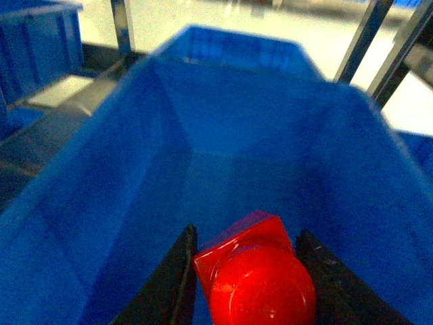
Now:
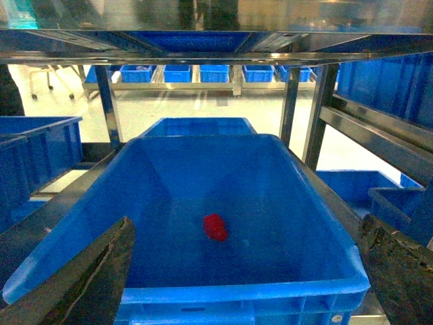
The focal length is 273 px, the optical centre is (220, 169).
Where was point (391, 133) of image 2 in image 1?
out of view
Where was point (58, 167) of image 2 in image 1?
[50, 72]
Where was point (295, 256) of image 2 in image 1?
hidden
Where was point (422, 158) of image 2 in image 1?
out of view
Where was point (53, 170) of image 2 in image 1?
[43, 75]
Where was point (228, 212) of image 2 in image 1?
[265, 184]
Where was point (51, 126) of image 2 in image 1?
[36, 14]
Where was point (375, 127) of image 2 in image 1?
out of view
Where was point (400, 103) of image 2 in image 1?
out of view
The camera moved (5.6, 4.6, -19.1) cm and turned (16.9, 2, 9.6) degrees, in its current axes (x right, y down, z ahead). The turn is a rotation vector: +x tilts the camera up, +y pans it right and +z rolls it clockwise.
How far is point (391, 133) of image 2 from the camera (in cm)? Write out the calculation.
Same point in image 1: out of view, so can't triangulate
Estimated depth ≈ 64.8 cm
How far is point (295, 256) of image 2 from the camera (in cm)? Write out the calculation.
Same point in image 1: hidden, so can't triangulate
Estimated depth ≈ 43.1 cm
